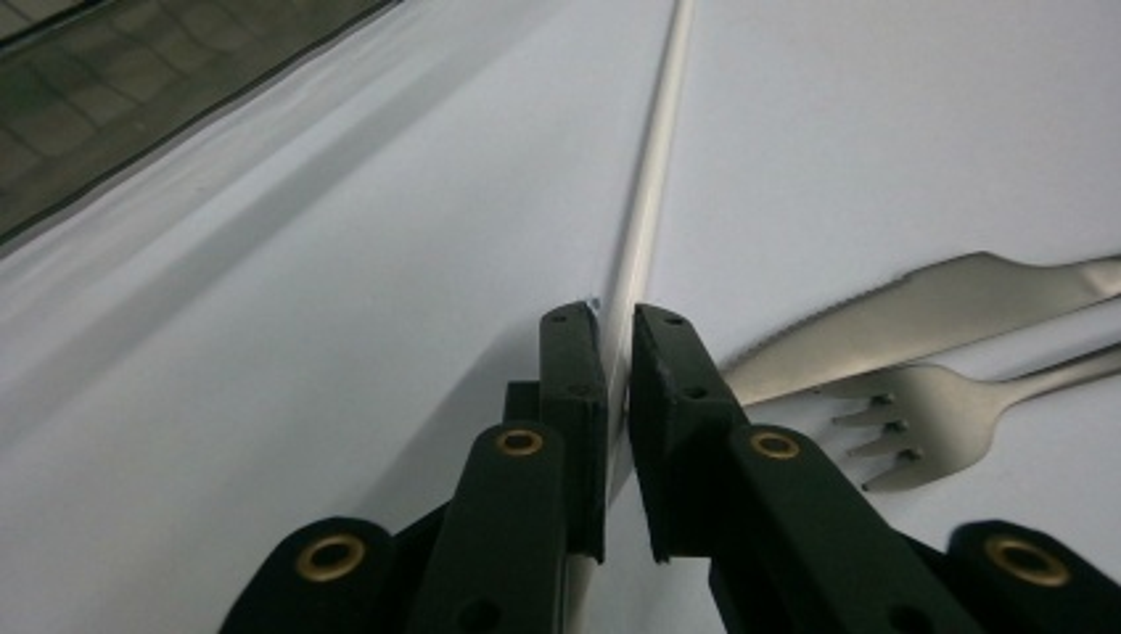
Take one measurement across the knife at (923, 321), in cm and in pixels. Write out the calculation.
Physical size: about 2.0 cm
Endpoints: (909, 274), (932, 352)
Size in pixels = sqrt((932 - 909)^2 + (352 - 274)^2) = 81 px
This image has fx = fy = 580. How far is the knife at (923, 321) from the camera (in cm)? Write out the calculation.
Distance = focal length * physical size / size in pixels = 580 * 2.0 / 81 = 14.3 cm
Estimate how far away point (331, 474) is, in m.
0.10
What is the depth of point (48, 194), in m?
0.10
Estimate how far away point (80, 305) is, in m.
0.11
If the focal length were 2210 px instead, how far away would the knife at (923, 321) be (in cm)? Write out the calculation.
Distance = focal length * physical size / size in pixels = 2210 * 2.0 / 81 = 54.6 cm
